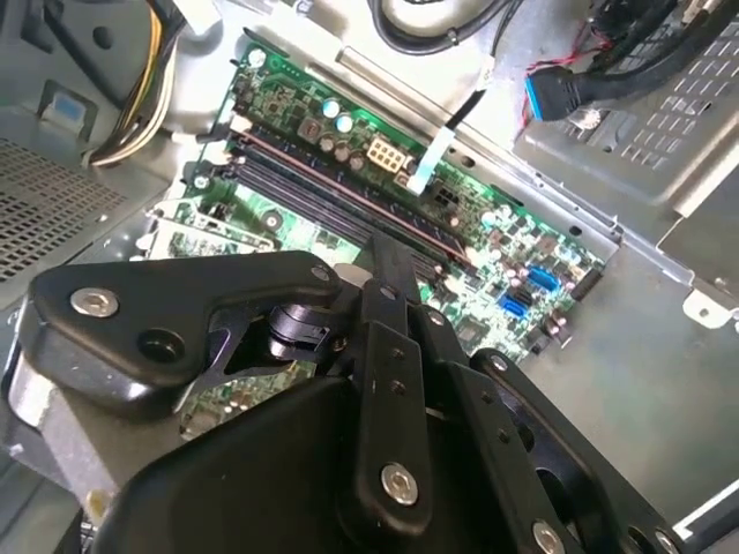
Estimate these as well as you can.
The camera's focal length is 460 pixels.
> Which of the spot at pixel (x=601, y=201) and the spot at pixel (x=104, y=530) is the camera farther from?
spot at pixel (x=601, y=201)
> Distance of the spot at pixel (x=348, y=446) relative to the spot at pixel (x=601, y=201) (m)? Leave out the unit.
0.146
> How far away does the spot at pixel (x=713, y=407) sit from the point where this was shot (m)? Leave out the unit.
0.193
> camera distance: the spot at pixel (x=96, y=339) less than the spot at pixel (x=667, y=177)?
yep
